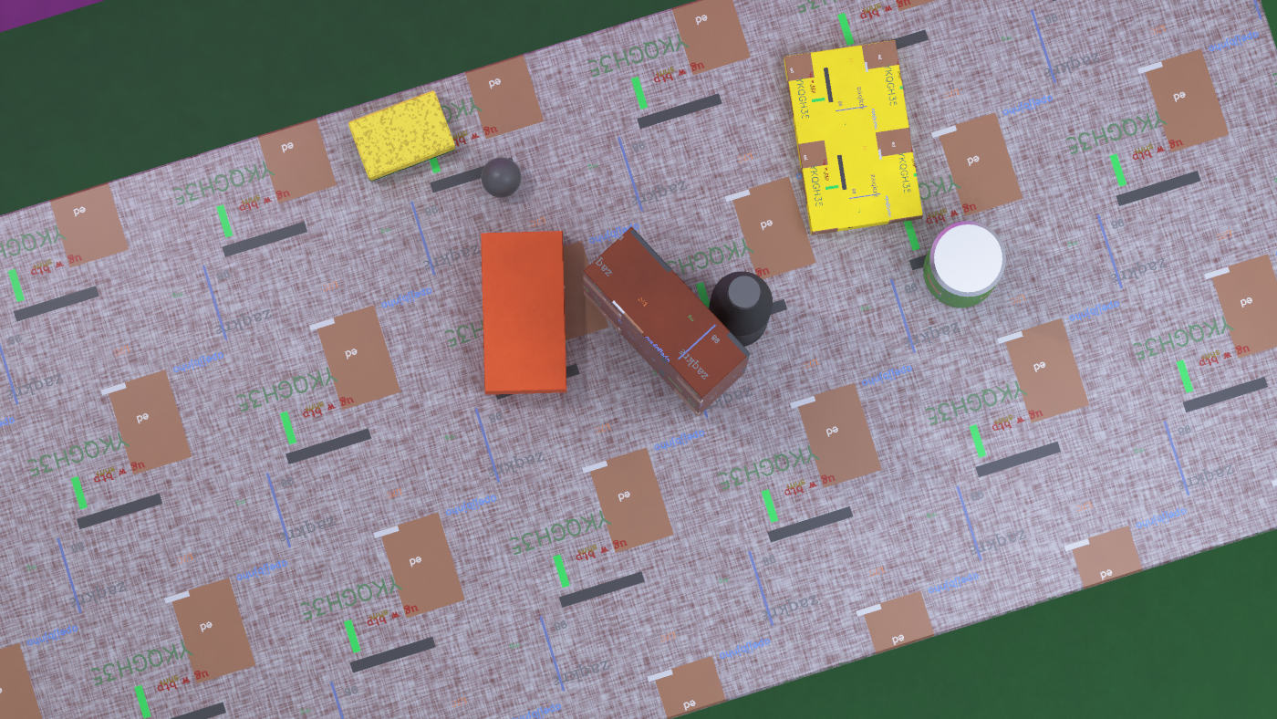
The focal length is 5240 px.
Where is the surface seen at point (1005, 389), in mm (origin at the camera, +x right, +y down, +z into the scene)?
(362, 29, 5163)

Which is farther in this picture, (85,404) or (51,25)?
(51,25)

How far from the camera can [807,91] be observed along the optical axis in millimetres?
5166

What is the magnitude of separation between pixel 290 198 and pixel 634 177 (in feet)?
1.118

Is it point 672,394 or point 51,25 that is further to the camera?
point 51,25

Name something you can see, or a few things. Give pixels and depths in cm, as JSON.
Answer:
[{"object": "can", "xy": [964, 264], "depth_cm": 506.4}, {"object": "box", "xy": [853, 137], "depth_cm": 516.2}]

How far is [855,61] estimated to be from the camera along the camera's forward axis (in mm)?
5170

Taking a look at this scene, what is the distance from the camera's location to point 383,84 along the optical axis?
6068 millimetres

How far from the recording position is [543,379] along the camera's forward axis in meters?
5.125

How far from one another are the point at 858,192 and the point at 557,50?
33.1cm

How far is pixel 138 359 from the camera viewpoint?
203.11 inches

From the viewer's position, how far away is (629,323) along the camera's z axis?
196.15 inches

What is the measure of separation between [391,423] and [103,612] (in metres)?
0.338

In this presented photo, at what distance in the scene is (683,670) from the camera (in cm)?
513.4

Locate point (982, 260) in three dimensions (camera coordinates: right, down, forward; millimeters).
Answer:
(333, -96, 5064)

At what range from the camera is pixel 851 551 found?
514.6cm

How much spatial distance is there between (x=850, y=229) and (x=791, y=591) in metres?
0.363
